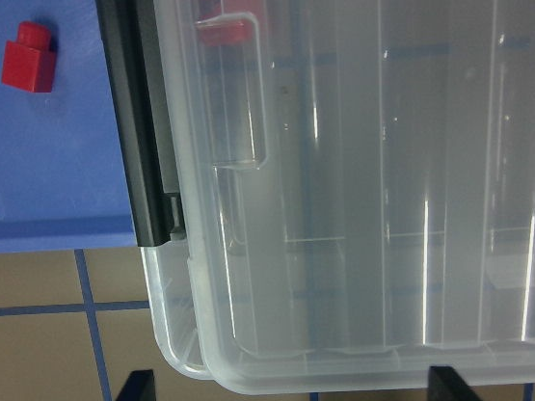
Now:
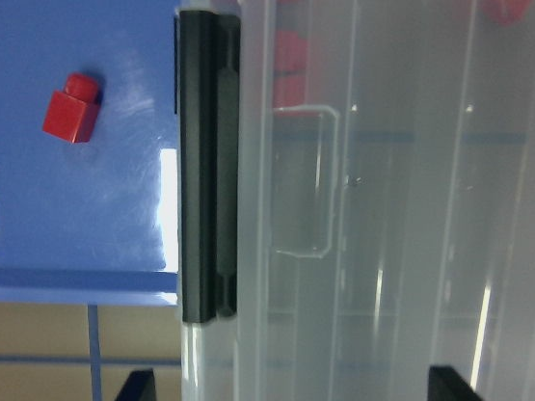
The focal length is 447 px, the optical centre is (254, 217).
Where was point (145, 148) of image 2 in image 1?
[106, 93]
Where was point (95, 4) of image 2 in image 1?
out of view
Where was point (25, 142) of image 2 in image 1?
out of view
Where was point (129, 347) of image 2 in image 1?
[119, 289]
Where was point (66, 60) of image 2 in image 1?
[16, 8]
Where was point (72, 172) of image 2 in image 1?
[40, 122]
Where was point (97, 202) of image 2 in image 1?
[68, 151]
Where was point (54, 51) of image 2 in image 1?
[3, 0]
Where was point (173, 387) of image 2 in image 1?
hidden
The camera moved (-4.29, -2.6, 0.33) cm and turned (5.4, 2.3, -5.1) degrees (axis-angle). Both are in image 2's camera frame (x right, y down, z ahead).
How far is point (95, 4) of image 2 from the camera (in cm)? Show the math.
In image 1: out of view, so can't triangulate
Depth by eye ≈ 39.4 cm
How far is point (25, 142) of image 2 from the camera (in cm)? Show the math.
In image 1: out of view, so can't triangulate
Depth by eye ≈ 41.9 cm
